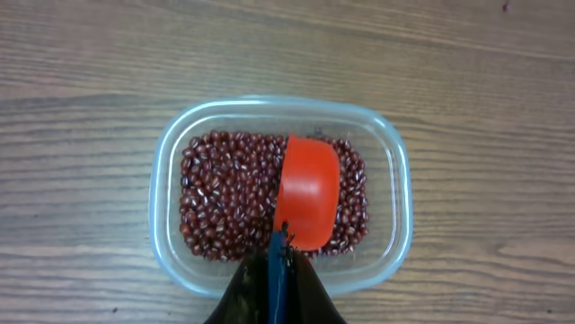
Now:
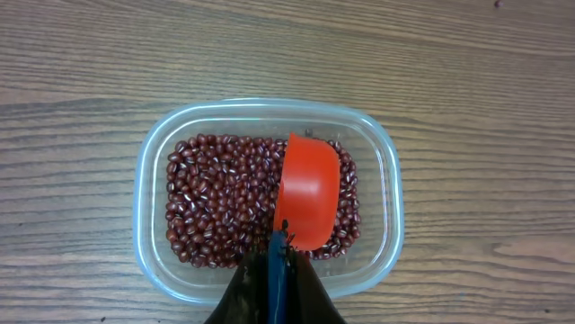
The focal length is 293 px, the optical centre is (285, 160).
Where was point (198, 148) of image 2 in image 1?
[211, 144]
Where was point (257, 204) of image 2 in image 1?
[267, 200]
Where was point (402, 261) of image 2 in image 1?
[407, 259]
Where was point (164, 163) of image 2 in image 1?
[179, 158]
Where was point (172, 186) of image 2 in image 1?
[185, 181]
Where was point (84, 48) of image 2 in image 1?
[98, 44]
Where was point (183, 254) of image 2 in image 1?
[196, 247]
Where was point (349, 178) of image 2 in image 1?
[357, 176]
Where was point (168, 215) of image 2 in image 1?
[182, 209]
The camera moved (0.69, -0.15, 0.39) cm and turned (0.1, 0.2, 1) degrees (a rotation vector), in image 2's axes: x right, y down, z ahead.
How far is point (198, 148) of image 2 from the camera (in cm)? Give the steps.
Same point in image 1: (211, 144)
Lens distortion: small
Corrected for the turn = (211, 144) rotated by (-0.1, -0.2, -1) degrees = (210, 146)
Disparity in x = 210 - 198 = 12 px
Pixels from centre = 210 - 285 = -75 px
Depth = (focal length × move right - pixels from centre × move ahead) / disparity = (293 × 0.69 - (-75) × 0.39) / 12 = (202.17 - (-29.25)) / 12 = 231.42 / 12 = 19.3 cm
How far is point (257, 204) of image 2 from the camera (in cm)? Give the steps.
Same point in image 1: (267, 200)
Lens distortion: small
Corrected for the turn = (267, 200) rotated by (-0.1, -0.2, -1) degrees = (267, 201)
Disparity in x = 267 - 257 = 10 px
Pixels from centre = 267 - 285 = -18 px
Depth = (focal length × move right - pixels from centre × move ahead) / disparity = (293 × 0.69 - (-18) × 0.39) / 10 = (202.17 - (-7.02)) / 10 = 209.19 / 10 = 20.9 cm
